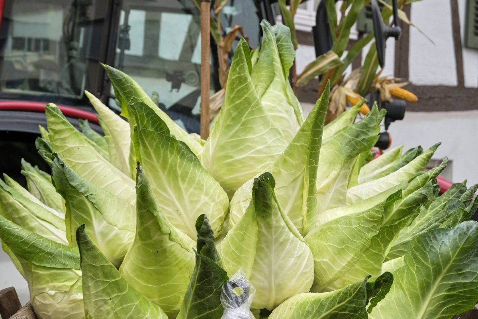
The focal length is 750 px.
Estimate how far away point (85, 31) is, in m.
2.174
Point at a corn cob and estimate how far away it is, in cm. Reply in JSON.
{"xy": [403, 94], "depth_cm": 254.2}
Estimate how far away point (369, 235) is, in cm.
137.2
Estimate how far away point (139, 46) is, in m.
2.276
